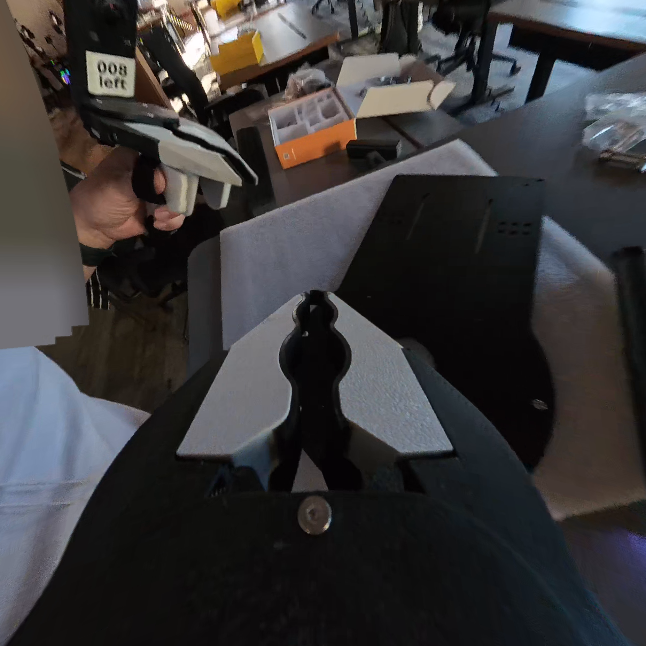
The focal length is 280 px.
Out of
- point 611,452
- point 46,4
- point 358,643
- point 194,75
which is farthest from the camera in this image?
point 46,4

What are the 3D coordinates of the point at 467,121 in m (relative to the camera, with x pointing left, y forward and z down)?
(-1.055, 2.054, -1.475)

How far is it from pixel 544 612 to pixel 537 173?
12.45 inches

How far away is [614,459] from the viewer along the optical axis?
140mm

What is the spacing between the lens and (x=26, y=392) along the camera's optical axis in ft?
0.604

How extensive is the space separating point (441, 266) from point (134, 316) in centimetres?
176.0

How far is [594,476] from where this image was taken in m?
0.139

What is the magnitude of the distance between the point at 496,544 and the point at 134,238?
67.66 inches

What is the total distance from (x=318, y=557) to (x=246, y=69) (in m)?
2.258

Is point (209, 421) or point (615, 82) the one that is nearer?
point (209, 421)

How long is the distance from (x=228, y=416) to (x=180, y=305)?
201.9 centimetres

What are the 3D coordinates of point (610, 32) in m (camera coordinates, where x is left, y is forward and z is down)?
(-1.055, 1.035, -1.070)

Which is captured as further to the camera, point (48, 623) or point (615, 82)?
point (615, 82)

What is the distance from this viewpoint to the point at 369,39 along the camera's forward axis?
3.472 meters

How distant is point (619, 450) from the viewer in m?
0.141

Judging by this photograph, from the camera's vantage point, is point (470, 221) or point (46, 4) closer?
point (470, 221)

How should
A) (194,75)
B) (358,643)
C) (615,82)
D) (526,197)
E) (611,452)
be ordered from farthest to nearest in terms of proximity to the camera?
1. (194,75)
2. (615,82)
3. (526,197)
4. (611,452)
5. (358,643)

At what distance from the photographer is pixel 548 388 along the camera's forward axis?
15.5 cm

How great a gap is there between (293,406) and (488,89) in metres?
3.040

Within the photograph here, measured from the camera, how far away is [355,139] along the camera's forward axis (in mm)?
1000

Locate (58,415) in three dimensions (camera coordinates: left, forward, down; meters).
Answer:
(0.184, 0.193, 0.064)

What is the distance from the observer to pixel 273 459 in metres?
0.072

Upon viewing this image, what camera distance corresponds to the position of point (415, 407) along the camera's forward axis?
7.6 cm
